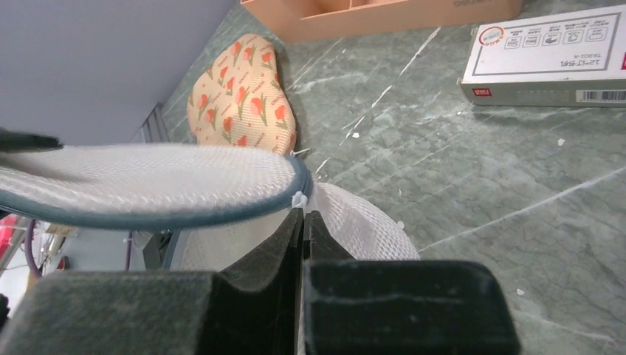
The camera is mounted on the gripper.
If I'm looking through this camera, how far away is the small white box at (549, 55)?
Approximately 214 millimeters.
Roughly how far is point (607, 61) from the small white box at (549, 55) in the actual scene?
Approximately 31 millimeters.
Which object, point (607, 61) or point (193, 117), has more distance to the camera?
Point (193, 117).
Measure how far point (449, 77) and point (193, 117) are from each other.
Approximately 387 millimeters.
Give the depth of point (240, 117) relative to the camera.
Approximately 445 millimeters.
